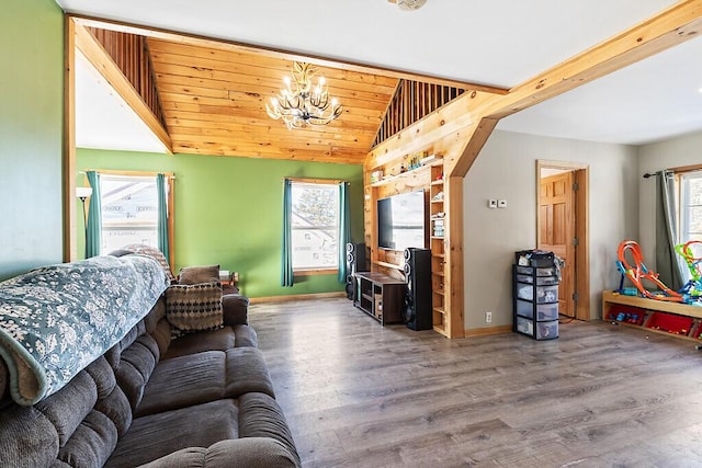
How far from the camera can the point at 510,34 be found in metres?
2.00

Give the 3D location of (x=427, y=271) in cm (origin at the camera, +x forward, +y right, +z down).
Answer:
(412, 97, 47)

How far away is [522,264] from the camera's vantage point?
3854mm

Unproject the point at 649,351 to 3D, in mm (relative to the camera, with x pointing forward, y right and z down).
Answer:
(3324, 3065, 1204)

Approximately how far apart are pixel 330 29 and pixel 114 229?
4.96m

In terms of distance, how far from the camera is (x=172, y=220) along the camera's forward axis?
5.26 metres

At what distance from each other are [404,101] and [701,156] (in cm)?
383

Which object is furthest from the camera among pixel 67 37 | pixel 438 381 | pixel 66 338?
pixel 438 381

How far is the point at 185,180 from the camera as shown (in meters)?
5.36

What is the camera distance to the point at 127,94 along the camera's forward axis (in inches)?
125

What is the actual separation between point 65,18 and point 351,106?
373cm

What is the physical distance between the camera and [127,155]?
16.7 ft

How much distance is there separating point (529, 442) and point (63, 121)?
323cm

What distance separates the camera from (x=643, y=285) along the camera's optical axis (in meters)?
4.59

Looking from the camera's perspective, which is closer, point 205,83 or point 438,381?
point 438,381

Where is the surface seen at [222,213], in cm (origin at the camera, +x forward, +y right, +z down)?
(552, -219, -35)

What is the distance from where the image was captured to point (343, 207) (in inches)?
237

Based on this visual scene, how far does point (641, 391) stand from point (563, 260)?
86.1 inches

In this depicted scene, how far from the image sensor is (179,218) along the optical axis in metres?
5.31

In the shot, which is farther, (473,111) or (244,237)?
(244,237)

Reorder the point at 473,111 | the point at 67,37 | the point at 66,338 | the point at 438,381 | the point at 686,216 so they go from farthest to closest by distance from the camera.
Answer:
the point at 686,216 → the point at 473,111 → the point at 438,381 → the point at 67,37 → the point at 66,338

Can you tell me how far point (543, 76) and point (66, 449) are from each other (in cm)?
335

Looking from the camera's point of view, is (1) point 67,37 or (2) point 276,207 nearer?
(1) point 67,37
